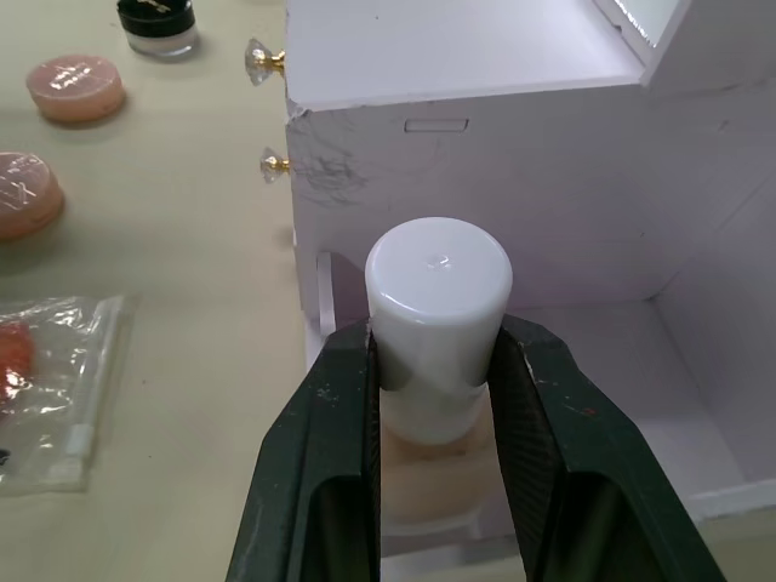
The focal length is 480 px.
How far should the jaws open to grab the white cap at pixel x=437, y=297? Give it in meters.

0.022

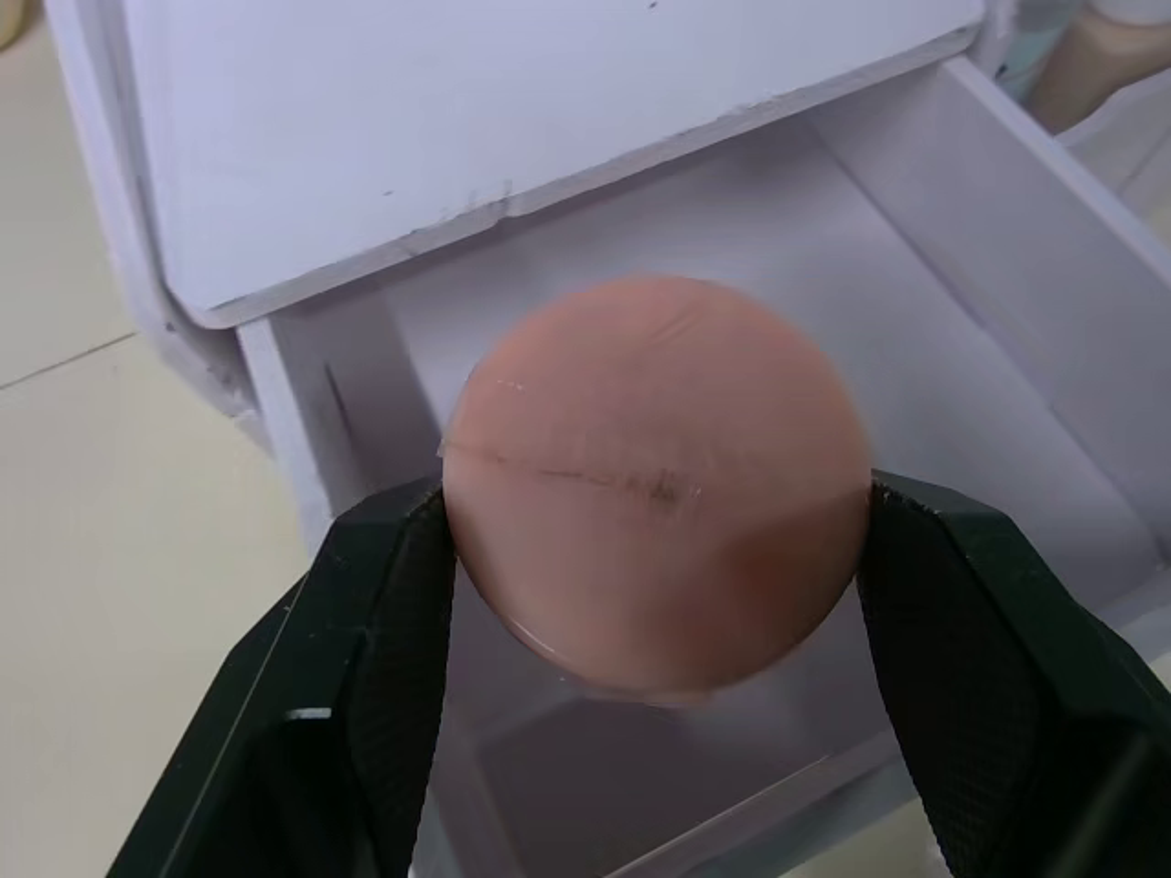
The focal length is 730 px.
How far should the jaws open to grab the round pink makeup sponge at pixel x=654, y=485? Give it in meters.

0.056

